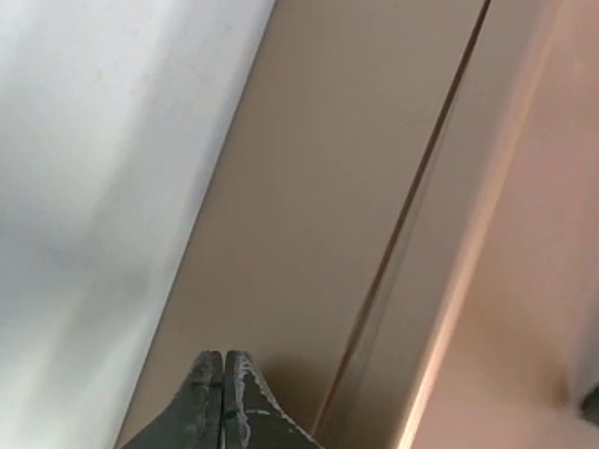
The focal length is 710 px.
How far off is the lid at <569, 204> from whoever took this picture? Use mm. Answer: 164 mm
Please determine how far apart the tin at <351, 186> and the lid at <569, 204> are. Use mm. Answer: 52 mm
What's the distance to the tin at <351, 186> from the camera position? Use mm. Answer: 146 mm
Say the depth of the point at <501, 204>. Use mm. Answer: 134 mm
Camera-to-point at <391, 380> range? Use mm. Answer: 131 mm
